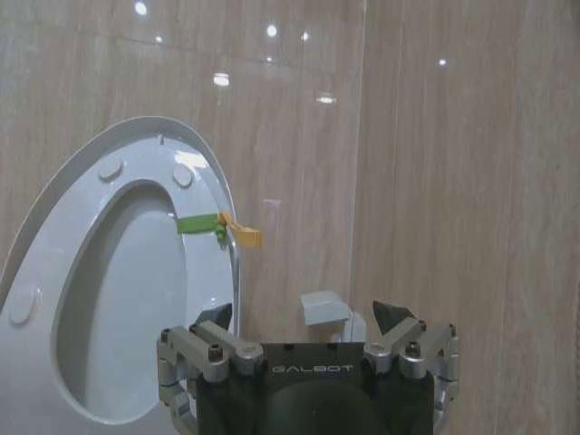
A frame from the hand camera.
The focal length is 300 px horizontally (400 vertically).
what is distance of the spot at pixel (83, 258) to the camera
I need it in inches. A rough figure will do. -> 20
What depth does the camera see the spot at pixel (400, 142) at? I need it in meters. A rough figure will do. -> 0.62
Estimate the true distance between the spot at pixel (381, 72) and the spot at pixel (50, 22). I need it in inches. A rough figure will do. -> 35
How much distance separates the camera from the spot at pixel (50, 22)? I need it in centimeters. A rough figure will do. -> 79
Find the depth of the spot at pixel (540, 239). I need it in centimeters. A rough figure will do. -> 29
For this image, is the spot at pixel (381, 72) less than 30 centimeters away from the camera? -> nope
